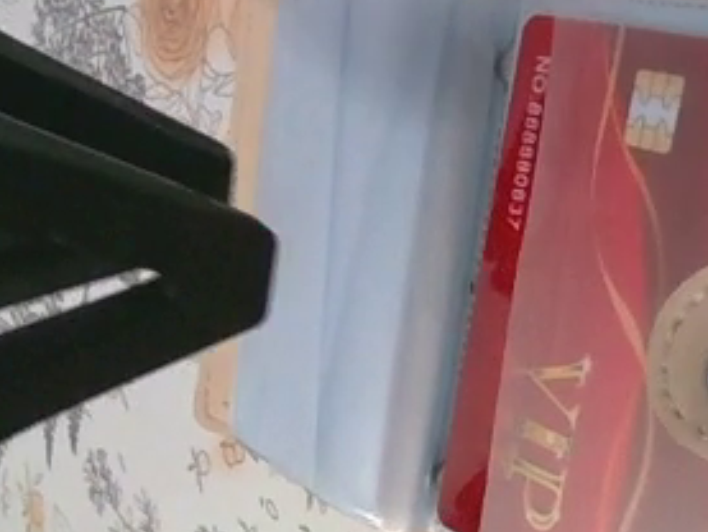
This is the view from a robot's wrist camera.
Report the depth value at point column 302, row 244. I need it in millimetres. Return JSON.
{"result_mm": 210}
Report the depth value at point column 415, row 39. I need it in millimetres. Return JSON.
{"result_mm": 186}
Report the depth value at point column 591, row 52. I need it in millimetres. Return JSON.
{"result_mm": 161}
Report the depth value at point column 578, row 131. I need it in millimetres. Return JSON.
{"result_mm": 163}
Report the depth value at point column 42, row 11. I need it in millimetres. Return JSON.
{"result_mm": 349}
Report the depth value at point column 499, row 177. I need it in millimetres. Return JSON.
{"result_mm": 177}
